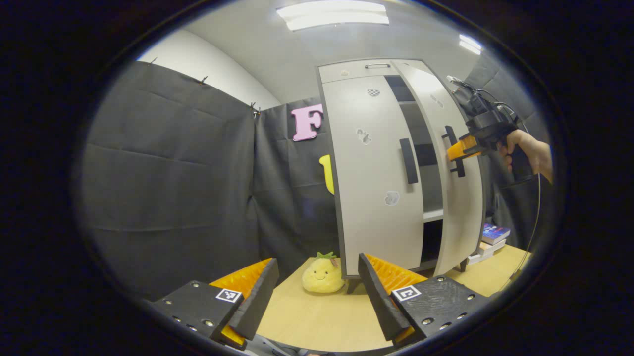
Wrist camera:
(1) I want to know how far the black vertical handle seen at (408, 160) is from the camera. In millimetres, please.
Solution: 396 mm
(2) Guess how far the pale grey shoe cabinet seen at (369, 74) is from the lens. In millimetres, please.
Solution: 485 mm
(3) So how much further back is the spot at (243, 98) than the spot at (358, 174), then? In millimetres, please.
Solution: 898 mm
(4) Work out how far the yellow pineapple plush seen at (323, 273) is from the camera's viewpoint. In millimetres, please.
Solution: 578 mm
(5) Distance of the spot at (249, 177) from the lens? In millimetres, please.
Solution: 1082 mm
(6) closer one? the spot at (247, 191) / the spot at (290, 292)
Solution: The spot at (290, 292)
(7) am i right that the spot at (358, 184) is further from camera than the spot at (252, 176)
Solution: No
